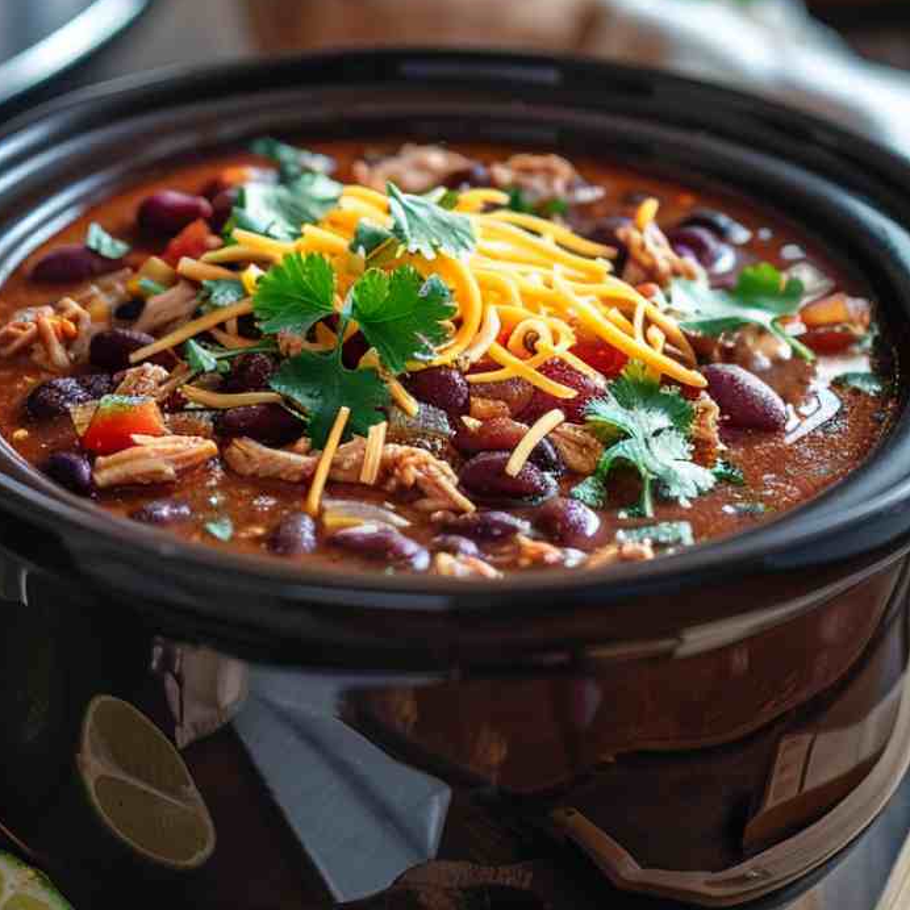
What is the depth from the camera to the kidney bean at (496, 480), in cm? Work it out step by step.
Opposite edges: (459, 480), (552, 477)
Physical size parallel to the image plane: about 2.0 cm
Apparent size = sqrt((552 - 459)^2 + (480 - 477)^2) = 93 px
Focal length: about 3220 px
Depth = focal length * physical size / apparent size = 3220 * 2.0 / 93 = 69.2 cm
